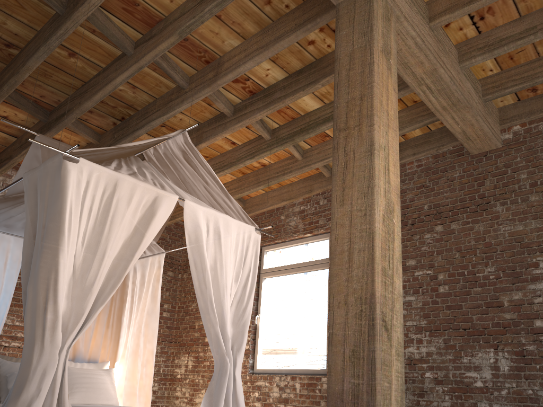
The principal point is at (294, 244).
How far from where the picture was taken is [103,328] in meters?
5.31

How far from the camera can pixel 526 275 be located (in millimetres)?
4350

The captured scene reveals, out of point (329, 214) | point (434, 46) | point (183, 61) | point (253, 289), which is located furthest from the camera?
point (329, 214)

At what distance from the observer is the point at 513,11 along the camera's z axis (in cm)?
367

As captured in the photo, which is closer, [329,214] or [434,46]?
[434,46]

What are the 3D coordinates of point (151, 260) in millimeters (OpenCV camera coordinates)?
(-1624, 194, 5300)

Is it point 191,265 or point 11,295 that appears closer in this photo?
point 191,265

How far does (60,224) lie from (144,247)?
0.62m

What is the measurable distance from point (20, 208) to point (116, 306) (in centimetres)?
159

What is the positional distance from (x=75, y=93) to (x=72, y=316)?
2779 millimetres

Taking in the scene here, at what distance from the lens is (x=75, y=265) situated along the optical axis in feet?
9.66

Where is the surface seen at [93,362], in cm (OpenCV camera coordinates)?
(-221, 130, 513)

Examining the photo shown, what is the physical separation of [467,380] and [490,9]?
3.23 meters

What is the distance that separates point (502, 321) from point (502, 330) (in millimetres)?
84

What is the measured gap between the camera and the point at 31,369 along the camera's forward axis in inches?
103

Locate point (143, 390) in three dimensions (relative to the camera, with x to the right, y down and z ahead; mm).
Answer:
(-1563, 1525, 4851)

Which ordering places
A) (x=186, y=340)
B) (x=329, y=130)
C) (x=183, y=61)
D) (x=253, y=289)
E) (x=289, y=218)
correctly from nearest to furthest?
(x=253, y=289), (x=183, y=61), (x=329, y=130), (x=289, y=218), (x=186, y=340)

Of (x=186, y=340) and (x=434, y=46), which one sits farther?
(x=186, y=340)

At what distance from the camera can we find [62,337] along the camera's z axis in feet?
9.23

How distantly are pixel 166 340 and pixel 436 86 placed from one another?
555cm

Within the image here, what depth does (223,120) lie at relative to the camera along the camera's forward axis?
16.2 ft

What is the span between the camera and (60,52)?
13.6 ft

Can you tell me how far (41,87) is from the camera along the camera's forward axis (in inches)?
182
